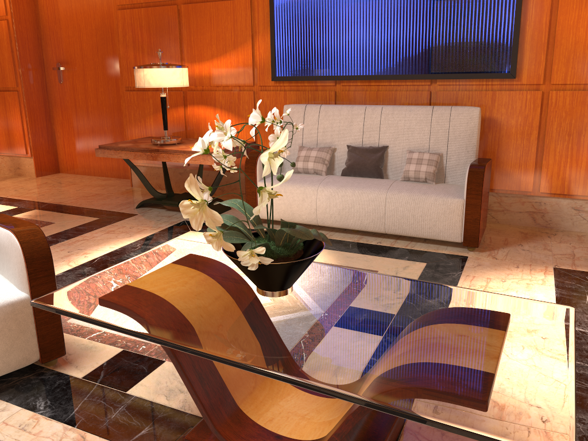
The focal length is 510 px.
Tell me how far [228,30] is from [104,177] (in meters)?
2.64

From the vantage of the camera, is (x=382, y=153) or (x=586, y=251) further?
(x=382, y=153)

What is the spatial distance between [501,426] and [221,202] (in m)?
1.06

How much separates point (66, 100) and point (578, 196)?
5.59 m

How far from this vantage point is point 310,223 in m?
3.91

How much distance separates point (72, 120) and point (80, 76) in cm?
56

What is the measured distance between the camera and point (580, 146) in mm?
3665

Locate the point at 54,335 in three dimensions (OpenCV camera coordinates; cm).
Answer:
(-100, 56, 212)

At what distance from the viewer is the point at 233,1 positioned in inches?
180

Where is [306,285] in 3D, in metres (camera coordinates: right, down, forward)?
(0.04, 0.29, 1.73)

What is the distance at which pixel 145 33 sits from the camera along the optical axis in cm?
505

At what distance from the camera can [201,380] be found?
1595 mm

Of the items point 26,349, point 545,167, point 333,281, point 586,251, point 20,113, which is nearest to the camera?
point 333,281

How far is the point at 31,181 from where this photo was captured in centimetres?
606

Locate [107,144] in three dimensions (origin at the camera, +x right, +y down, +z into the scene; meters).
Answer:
(-1.67, -0.50, 4.55)

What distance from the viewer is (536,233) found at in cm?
381

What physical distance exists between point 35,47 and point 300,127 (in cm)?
548

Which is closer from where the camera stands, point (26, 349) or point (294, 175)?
point (26, 349)

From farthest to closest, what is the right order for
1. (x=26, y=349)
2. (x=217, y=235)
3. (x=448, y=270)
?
(x=448, y=270) > (x=26, y=349) > (x=217, y=235)

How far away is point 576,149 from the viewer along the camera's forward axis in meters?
3.68

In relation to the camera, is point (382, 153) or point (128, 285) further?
point (382, 153)

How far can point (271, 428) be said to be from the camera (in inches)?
63.7

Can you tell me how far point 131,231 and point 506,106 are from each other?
120 inches
